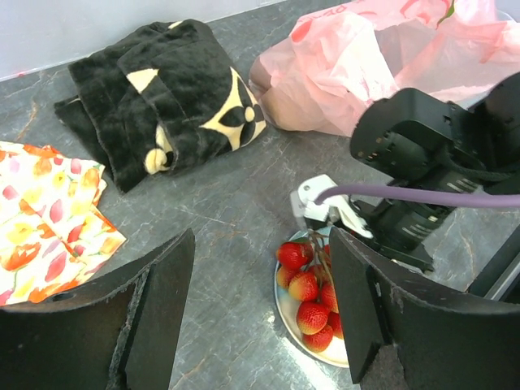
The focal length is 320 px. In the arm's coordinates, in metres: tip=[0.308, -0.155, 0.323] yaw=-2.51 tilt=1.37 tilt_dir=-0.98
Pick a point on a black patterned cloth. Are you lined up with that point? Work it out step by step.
Black patterned cloth: pixel (163, 103)
Spot straight below the gripper: (218, 318)
Error right in the image ≈ -0.102 m
Error up in the image ≈ 0.279 m
Image right, in the arm's axes = (cos(yaw), sin(yaw)) = (cos(-2.51), sin(-2.51)) = (-0.807, -0.590)
Image up, in the arm's axes = (-sin(yaw), cos(yaw)) = (0.590, -0.807)
Move = error right × image right + error up × image up = -0.102 × (-0.807, -0.590) + 0.279 × (0.590, -0.807) = (0.247, -0.165) m
Goal = tip + move = (0.308, -0.155) + (0.247, -0.165) = (0.555, -0.320) m
Distance to move = √(0.247² + (-0.165)²) = 0.297 m
Lined up (within 0.02 m)? 0.297 ≥ 0.02, so no
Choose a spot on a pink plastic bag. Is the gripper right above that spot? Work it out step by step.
Pink plastic bag: pixel (347, 54)
Spot straight below the gripper: (218, 318)
Error right in the image ≈ 0.098 m
Error up in the image ≈ 0.222 m
Image right, in the arm's axes = (cos(yaw), sin(yaw)) = (cos(-2.51), sin(-2.51)) = (-0.807, -0.590)
Image up, in the arm's axes = (-sin(yaw), cos(yaw)) = (0.590, -0.807)
Move = error right × image right + error up × image up = 0.098 × (-0.807, -0.590) + 0.222 × (0.590, -0.807) = (0.052, -0.237) m
Goal = tip + move = (0.308, -0.155) + (0.052, -0.237) = (0.360, -0.392) m
Distance to move = √(0.052² + (-0.237)²) = 0.243 m
Lined up (within 0.02 m)? 0.243 ≥ 0.02, so no
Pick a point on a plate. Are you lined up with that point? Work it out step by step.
Plate: pixel (335, 355)
Spot straight below the gripper: (218, 318)
Error right in the image ≈ 0.159 m
Error up in the image ≈ -0.045 m
Image right, in the arm's axes = (cos(yaw), sin(yaw)) = (cos(-2.51), sin(-2.51)) = (-0.807, -0.590)
Image up, in the arm's axes = (-sin(yaw), cos(yaw)) = (0.590, -0.807)
Move = error right × image right + error up × image up = 0.159 × (-0.807, -0.590) + (-0.045) × (0.590, -0.807) = (-0.155, -0.057) m
Goal = tip + move = (0.308, -0.155) + (-0.155, -0.057) = (0.153, -0.212) m
Distance to move = √((-0.155)² + (-0.057)²) = 0.165 m
Lined up (within 0.02 m)? 0.165 ≥ 0.02, so no
